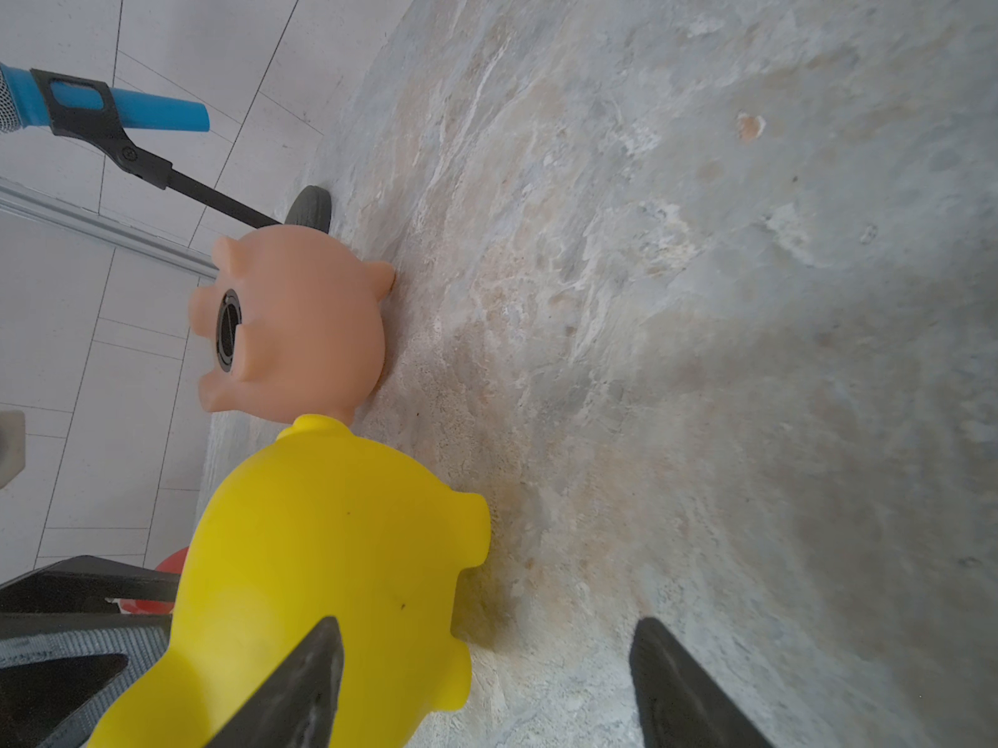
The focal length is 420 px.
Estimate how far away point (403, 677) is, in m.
0.143
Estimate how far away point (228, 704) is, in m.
0.125
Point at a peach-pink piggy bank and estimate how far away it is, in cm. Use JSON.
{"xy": [286, 313], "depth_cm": 22.7}
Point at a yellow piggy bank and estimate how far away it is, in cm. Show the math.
Location: (332, 531)
Edge pixels: (184, 569), (460, 708)
Size in pixels = √((460 - 184)² + (708 - 569)²) = 309 px
Real size ≈ 11.2 cm
Depth = focal length · real size / size in pixels = 420 · 11.2 / 309 = 15.2 cm
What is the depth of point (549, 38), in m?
0.229
